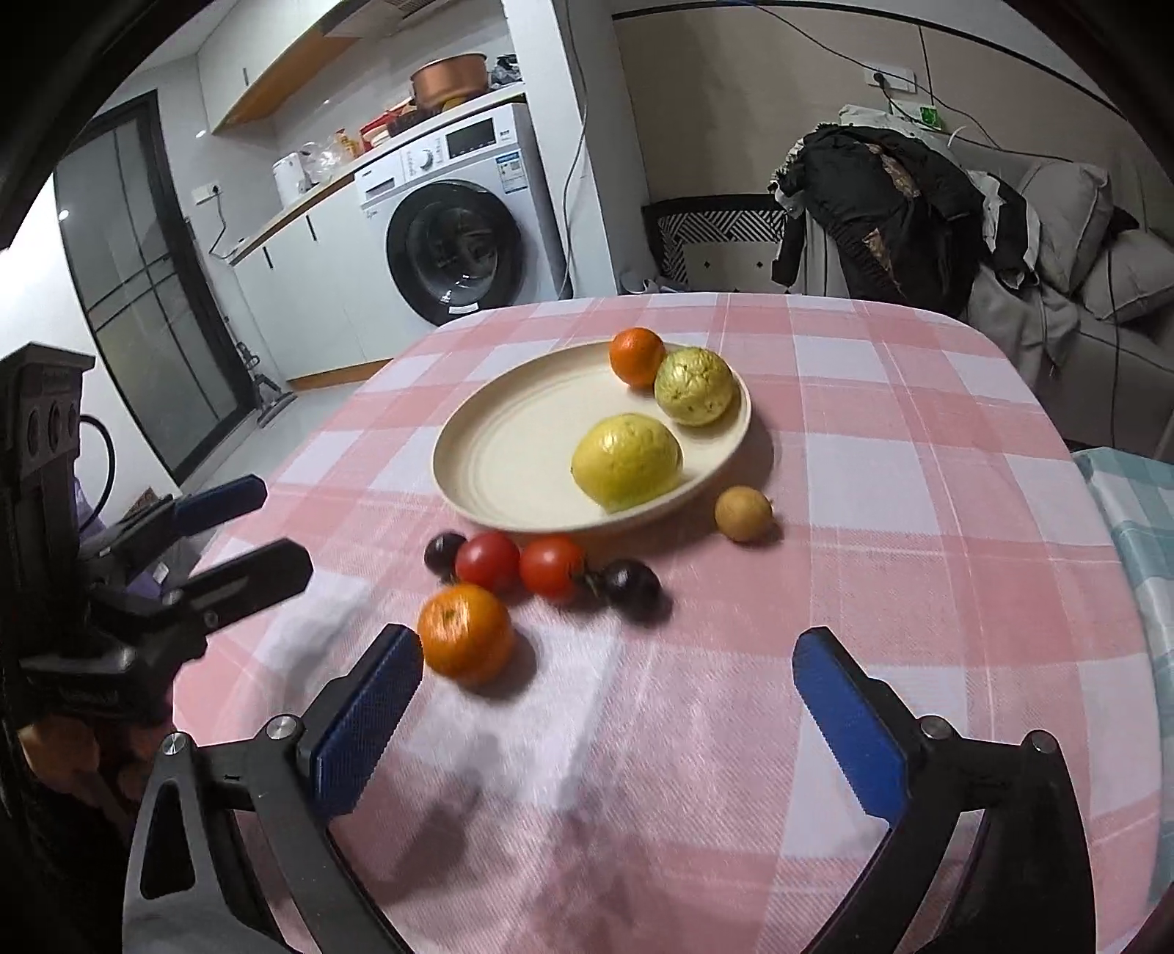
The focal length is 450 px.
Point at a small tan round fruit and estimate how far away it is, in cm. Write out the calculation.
Position in the image: (743, 514)
Edge pixels: (738, 485), (749, 542)
Span in pixels = sqrt((749 - 738)^2 + (542 - 485)^2) = 58 px
True span ≈ 2.6 cm
Distance from the camera = focal length * true span / span in pixels = 450 * 2.6 / 58 = 20.2 cm
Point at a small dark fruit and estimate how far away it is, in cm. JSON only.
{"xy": [442, 548], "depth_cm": 21.1}
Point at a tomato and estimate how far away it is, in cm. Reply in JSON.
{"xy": [486, 561], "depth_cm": 19.7}
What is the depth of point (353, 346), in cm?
157.9
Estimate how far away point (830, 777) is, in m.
0.123
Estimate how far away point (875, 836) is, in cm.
10.1
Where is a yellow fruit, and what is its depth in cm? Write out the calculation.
Position in the image: (625, 461)
Edge pixels: (576, 483), (674, 438)
Span in pixels = sqrt((674 - 576)^2 + (483 - 438)^2) = 108 px
True span ≈ 5.0 cm
Distance from the camera = focal length * true span / span in pixels = 450 * 5.0 / 108 = 20.8 cm
